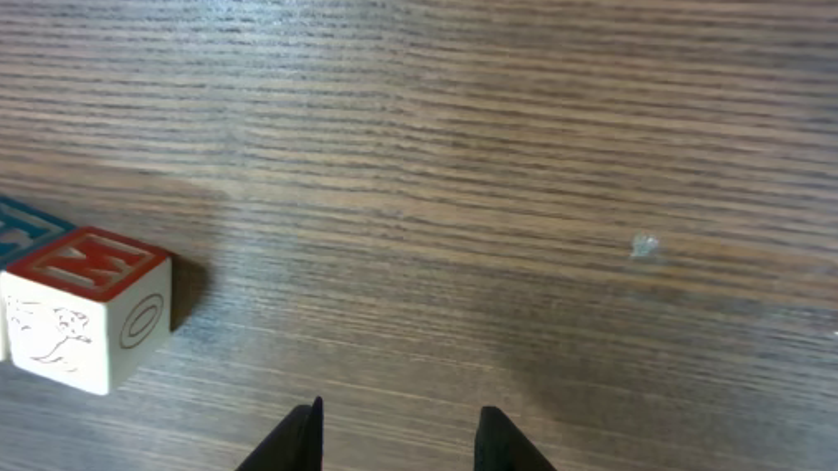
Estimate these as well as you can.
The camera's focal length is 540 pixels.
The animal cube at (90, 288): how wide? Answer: about 4.6 cm
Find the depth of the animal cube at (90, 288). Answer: about 13.3 cm
